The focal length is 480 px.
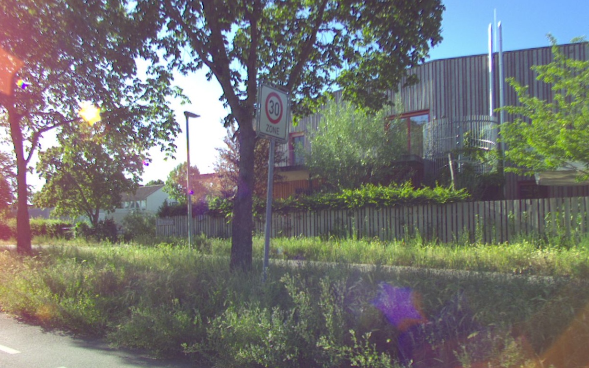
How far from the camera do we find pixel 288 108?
5975 mm

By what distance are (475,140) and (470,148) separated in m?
2.83

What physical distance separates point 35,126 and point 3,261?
5924 millimetres

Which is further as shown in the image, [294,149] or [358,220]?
[294,149]

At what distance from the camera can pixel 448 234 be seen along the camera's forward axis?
16.0 meters

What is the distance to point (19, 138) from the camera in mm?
14559

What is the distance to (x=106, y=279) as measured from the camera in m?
8.77

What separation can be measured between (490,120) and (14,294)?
17730 millimetres

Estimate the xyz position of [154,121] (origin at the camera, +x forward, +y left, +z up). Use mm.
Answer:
(16642, 4968, 2139)

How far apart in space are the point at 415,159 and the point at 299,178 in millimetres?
6959

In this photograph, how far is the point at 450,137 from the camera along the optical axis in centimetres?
2270

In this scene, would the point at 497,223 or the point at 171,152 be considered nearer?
the point at 497,223

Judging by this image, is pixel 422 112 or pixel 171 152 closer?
pixel 171 152

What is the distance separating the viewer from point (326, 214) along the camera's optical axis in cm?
1836

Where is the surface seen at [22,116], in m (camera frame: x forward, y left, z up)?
(14.15, 8.47, 2.08)

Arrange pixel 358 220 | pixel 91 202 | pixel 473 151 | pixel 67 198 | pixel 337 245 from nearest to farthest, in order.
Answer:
1. pixel 337 245
2. pixel 358 220
3. pixel 473 151
4. pixel 67 198
5. pixel 91 202

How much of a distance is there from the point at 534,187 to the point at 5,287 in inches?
791

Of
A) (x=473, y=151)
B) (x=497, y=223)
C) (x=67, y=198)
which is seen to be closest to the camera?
(x=497, y=223)

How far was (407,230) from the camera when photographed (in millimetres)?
16595

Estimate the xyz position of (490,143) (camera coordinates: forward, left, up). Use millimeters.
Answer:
(21781, -8259, 1653)

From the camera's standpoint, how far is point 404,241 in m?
16.6

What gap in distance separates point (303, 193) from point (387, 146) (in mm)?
4588

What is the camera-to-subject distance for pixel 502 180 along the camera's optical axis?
19.8 m
